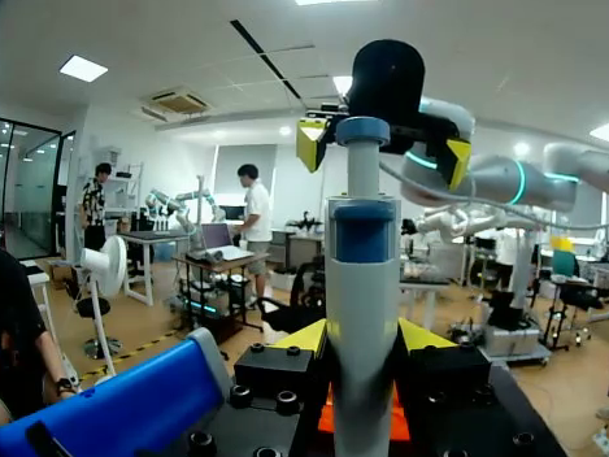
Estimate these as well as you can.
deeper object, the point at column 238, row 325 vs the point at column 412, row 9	the point at column 238, row 325
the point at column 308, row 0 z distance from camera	1.41 m
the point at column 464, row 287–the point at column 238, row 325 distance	3.71 m
